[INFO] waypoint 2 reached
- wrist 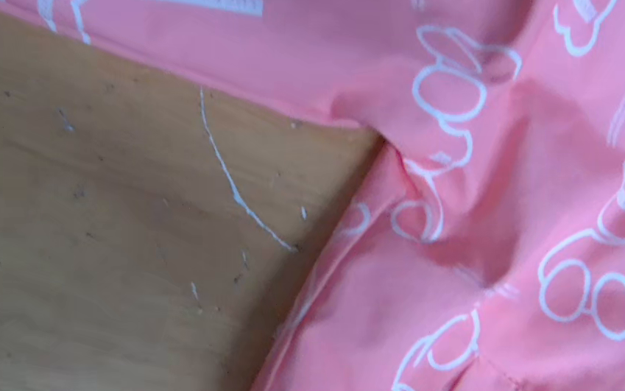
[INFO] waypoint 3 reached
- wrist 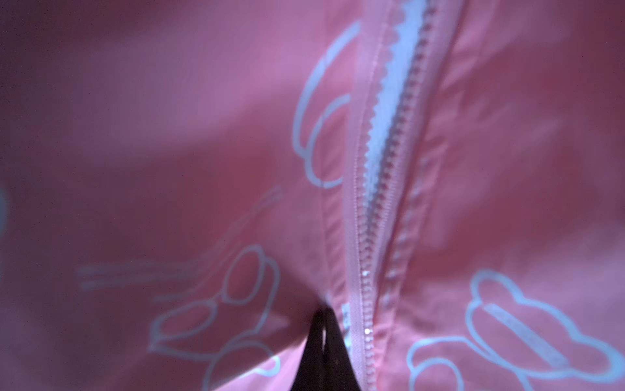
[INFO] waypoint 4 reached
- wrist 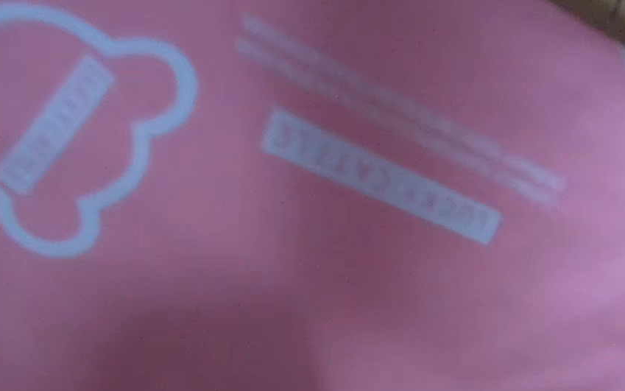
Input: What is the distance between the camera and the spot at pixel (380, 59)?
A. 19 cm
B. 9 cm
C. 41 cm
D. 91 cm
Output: B. 9 cm
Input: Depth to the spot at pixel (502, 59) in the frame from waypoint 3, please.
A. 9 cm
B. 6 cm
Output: B. 6 cm
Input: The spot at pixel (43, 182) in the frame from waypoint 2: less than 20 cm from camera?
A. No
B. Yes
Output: B. Yes
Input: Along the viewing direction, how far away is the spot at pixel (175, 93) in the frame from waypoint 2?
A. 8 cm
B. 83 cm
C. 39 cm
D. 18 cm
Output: D. 18 cm
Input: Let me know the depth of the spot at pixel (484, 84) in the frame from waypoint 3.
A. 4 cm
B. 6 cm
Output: B. 6 cm
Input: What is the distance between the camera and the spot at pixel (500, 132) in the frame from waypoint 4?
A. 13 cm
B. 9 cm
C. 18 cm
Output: B. 9 cm
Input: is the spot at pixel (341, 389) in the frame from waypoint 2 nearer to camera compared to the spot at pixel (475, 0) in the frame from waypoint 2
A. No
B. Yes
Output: B. Yes
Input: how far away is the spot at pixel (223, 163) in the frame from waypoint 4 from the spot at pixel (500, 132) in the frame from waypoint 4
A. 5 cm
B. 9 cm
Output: A. 5 cm
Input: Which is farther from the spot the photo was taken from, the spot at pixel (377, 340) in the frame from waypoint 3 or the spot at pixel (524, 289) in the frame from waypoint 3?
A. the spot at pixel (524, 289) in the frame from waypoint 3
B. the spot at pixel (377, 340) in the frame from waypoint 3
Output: B. the spot at pixel (377, 340) in the frame from waypoint 3
